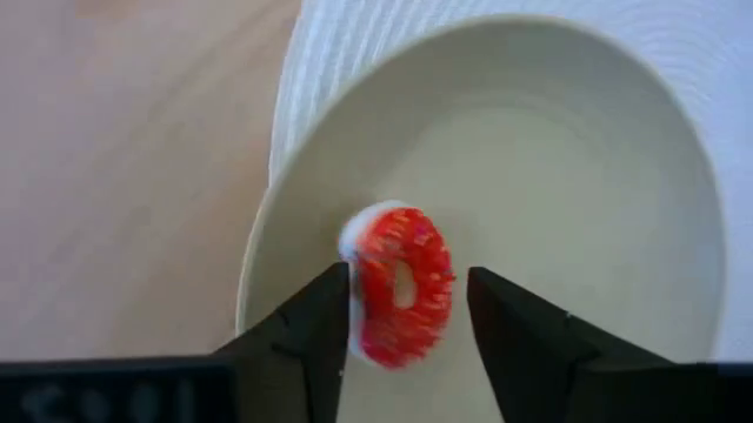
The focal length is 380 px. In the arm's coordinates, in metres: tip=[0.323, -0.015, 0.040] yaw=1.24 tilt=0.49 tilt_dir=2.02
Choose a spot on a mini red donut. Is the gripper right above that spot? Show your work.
Mini red donut: at (391, 235)
Where the gripper would land: (414, 282)
Error right in the image ≈ -0.008 m
Error up in the image ≈ 0.013 m
Image right, in the arm's axes = (cos(yaw), sin(yaw)) = (cos(1.24), sin(1.24)) = (0.325, 0.946)
Image up, in the arm's axes = (-sin(yaw), cos(yaw)) = (-0.946, 0.325)
Move = error right × image right + error up × image up = -0.008 × (0.325, 0.946) + 0.013 × (-0.946, 0.325) = (-0.015, -0.003) m
Goal = tip + move = (0.323, -0.015) + (-0.015, -0.003) = (0.308, -0.018) m
Distance to move = √((-0.015)² + (-0.003)²) = 0.015 m
Lined up (within 0.02 m)? 0.015 < 0.02, so yes
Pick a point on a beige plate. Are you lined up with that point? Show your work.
Beige plate: at (511, 128)
Where the gripper would land: (414, 282)
Error right in the image ≈ 0.052 m
Error up in the image ≈ 0.053 m
Image right, in the arm's axes = (cos(yaw), sin(yaw)) = (cos(1.24), sin(1.24)) = (0.325, 0.946)
Image up, in the arm's axes = (-sin(yaw), cos(yaw)) = (-0.946, 0.325)
Move = error right × image right + error up × image up = 0.052 × (0.325, 0.946) + 0.053 × (-0.946, 0.325) = (-0.033, 0.066) m
Goal = tip + move = (0.323, -0.015) + (-0.033, 0.066) = (0.290, 0.051) m
Distance to move = √((-0.033)² + 0.066²) = 0.074 m
Lined up (within 0.02 m)? 0.074 ≥ 0.02, so no
